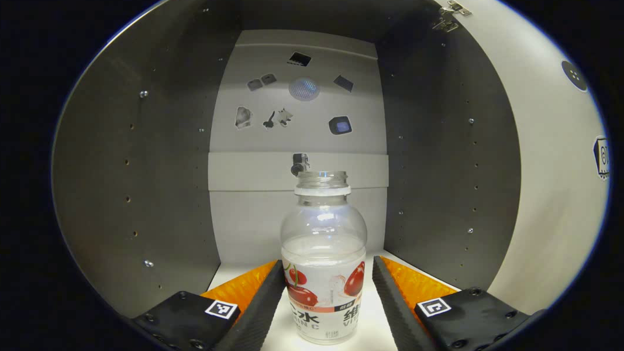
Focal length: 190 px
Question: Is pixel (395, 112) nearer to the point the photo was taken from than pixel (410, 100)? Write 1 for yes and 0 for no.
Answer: 0

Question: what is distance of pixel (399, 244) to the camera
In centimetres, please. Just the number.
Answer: 30.3

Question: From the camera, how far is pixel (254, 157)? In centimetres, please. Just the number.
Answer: 31.7

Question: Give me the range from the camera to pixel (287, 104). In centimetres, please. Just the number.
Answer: 34.4

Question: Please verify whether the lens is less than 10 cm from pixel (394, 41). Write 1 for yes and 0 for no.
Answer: 0

